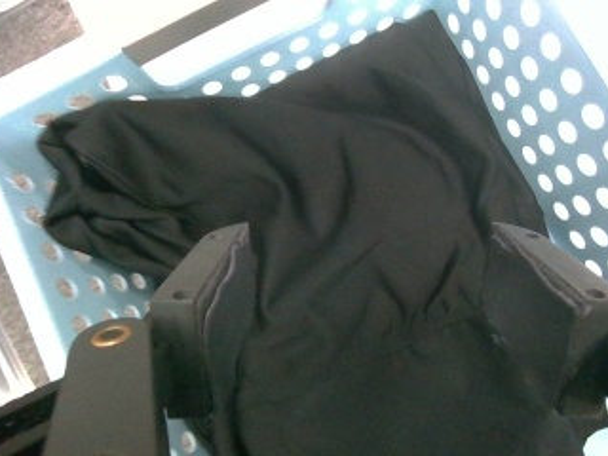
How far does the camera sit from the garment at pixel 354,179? Maybe 8.4 inches.
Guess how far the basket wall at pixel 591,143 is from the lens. About 5.9 inches from the camera.
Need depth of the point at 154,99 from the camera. About 7.1 inches from the camera.
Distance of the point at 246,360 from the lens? 8.1 inches.
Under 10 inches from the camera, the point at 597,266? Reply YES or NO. YES
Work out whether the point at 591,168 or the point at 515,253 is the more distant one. It's the point at 591,168.
